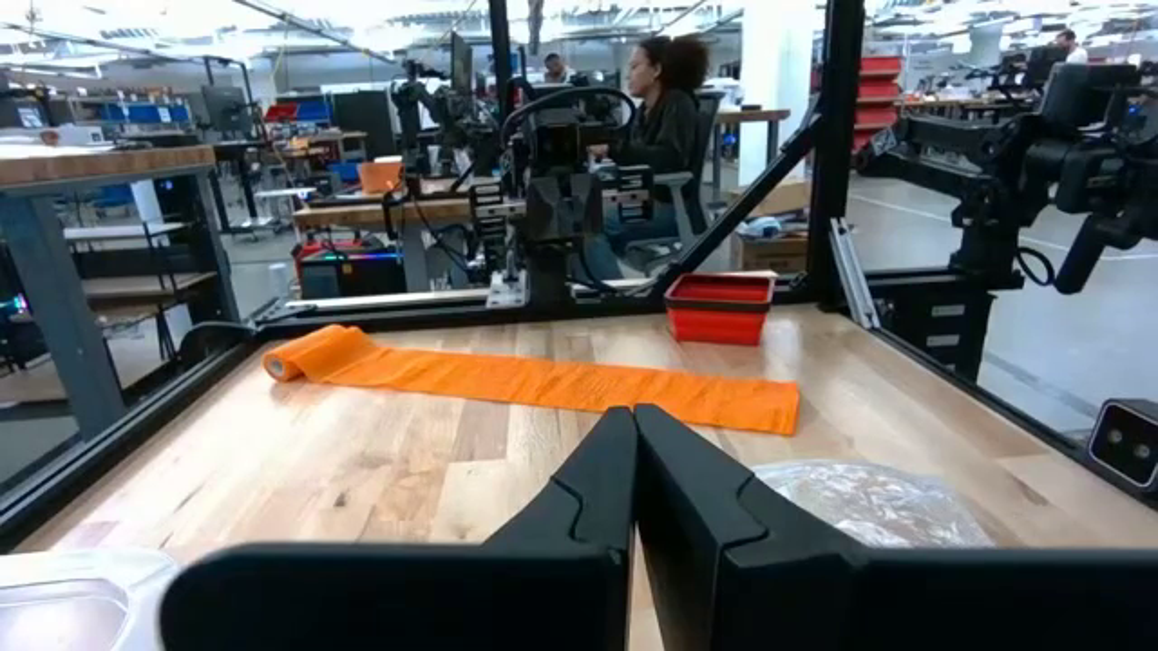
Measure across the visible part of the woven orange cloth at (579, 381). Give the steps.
Actual size ~ 54.4 cm
Edges: (273, 349), (796, 405)
Size in pixels = sqrt((796 - 273)**2 + (405 - 349)**2) = 526 px
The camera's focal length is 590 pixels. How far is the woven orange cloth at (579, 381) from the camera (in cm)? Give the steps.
Depth = focal length * actual size / size in pixels = 590 * 54.4 / 526 = 61.0 cm
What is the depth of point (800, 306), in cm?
79.2
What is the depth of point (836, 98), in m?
0.722
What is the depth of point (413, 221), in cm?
229.5
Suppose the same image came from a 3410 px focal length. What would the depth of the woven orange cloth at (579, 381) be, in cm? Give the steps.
Depth = focal length * actual size / size in pixels = 3410 * 54.4 / 526 = 352.7 cm
